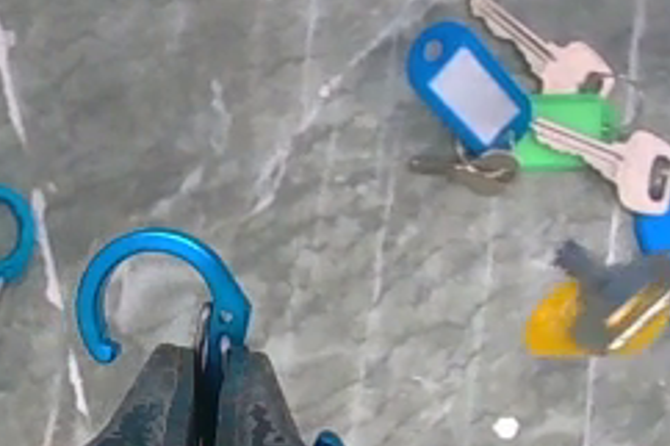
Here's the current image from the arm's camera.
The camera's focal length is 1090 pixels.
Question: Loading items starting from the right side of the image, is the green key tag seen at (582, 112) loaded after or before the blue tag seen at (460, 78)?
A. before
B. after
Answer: A

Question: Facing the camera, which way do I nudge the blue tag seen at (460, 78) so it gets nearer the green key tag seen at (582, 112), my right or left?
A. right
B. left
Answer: B

